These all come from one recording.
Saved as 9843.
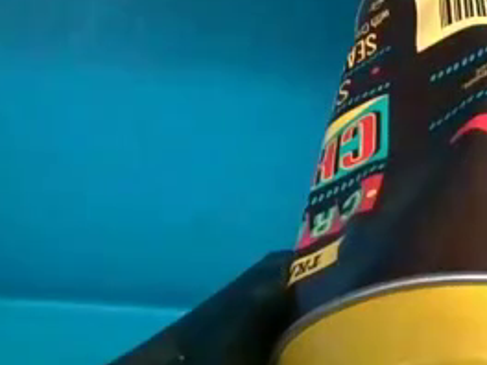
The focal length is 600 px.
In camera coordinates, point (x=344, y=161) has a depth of 9.5cm.
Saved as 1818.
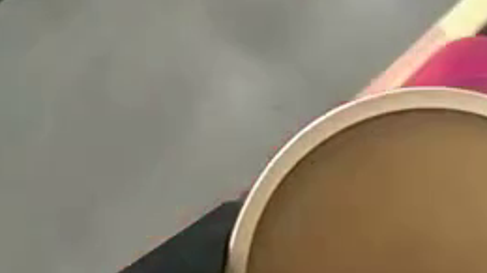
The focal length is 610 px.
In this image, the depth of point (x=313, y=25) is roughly 133.6cm.
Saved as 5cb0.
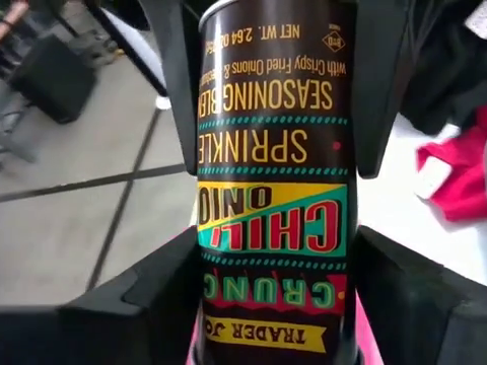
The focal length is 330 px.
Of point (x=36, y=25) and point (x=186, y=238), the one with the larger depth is point (x=36, y=25).
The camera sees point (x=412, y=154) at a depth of 45.9cm.
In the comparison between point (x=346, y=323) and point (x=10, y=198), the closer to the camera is point (x=346, y=323).
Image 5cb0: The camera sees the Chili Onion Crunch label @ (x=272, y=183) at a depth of 7.5cm.
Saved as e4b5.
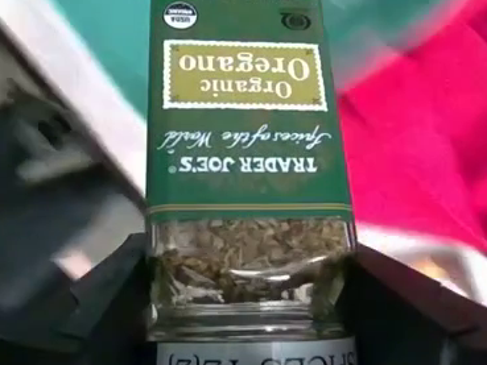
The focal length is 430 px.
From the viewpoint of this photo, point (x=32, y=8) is 37.2cm away.
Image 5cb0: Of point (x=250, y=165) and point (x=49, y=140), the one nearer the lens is point (x=250, y=165).
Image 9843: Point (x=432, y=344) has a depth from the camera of 6.1cm.
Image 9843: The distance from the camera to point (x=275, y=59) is 17.7cm.
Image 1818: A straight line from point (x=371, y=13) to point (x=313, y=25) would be 13.1cm long.
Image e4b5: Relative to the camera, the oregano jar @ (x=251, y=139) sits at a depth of 8.8cm.
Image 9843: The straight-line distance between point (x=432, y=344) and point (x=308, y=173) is 13.2cm.
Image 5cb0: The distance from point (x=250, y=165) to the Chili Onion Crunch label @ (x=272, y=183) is 0.7cm.
